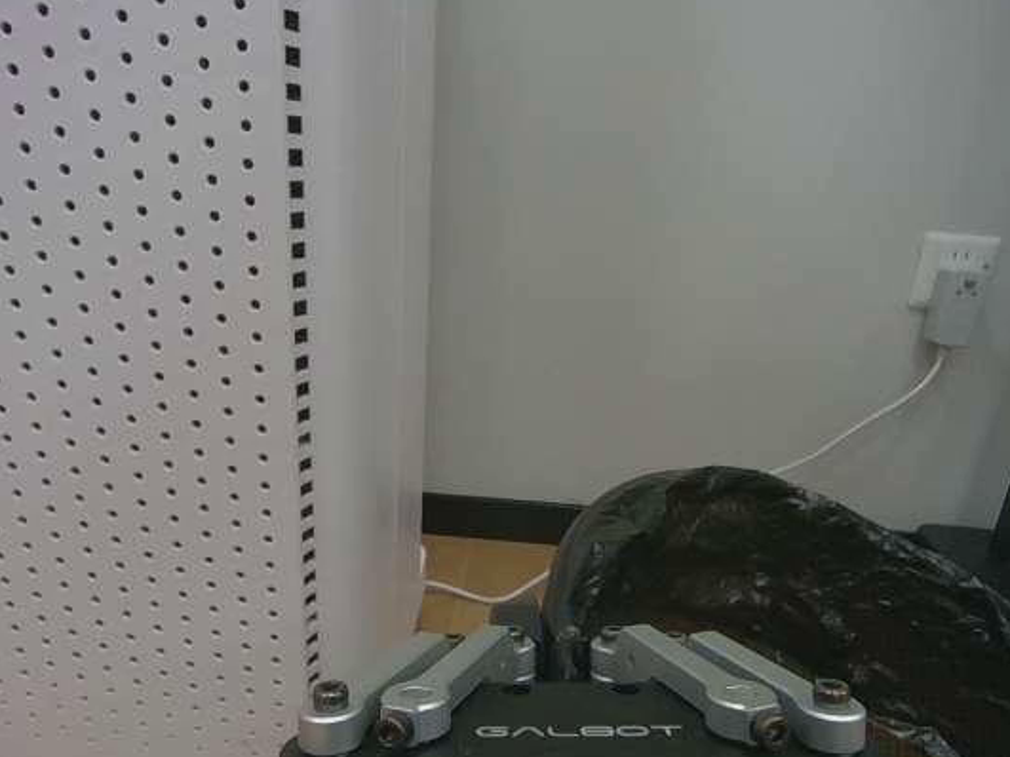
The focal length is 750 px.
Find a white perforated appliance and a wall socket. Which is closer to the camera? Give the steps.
White perforated appliance: at (168, 174), depth: about 33.2 cm
Wall socket: at (959, 253), depth: about 82.6 cm
Depths: 33.2 < 82.6
Answer: white perforated appliance
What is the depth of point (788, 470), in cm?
93.6
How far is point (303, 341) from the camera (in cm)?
37.1
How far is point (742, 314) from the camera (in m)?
0.870
